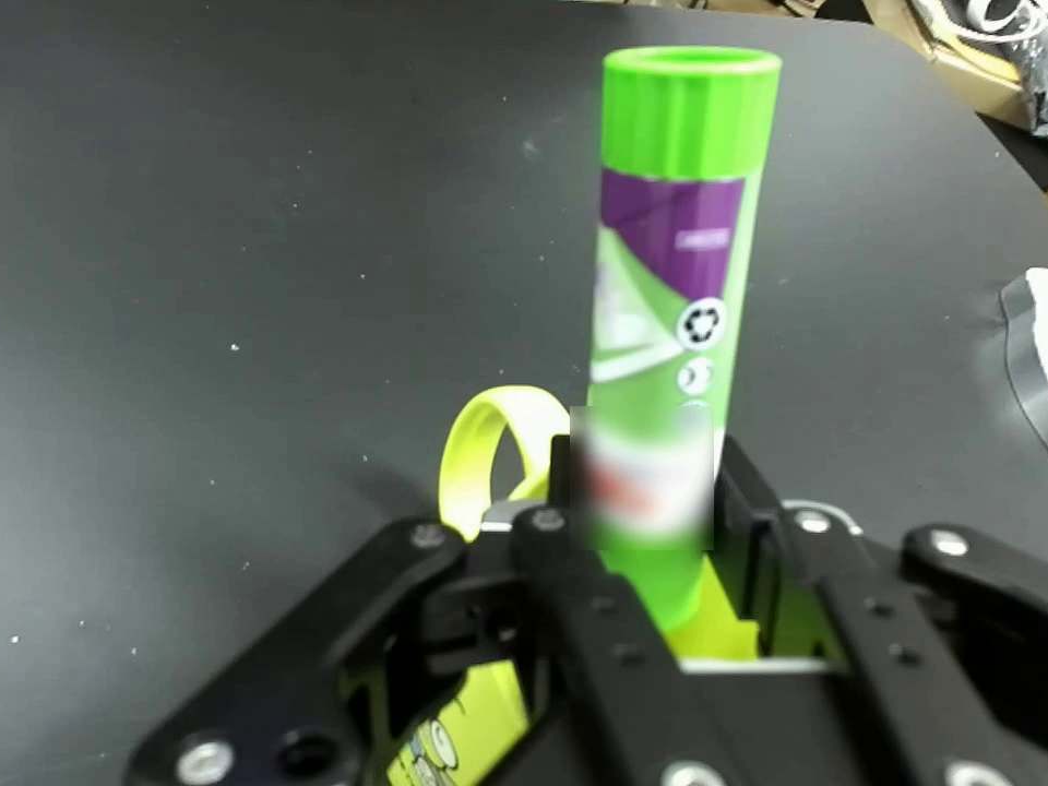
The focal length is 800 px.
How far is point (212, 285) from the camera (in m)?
0.290
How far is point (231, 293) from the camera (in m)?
0.291
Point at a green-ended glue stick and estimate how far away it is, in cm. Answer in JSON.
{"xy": [688, 94], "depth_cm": 11.5}
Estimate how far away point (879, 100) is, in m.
0.578
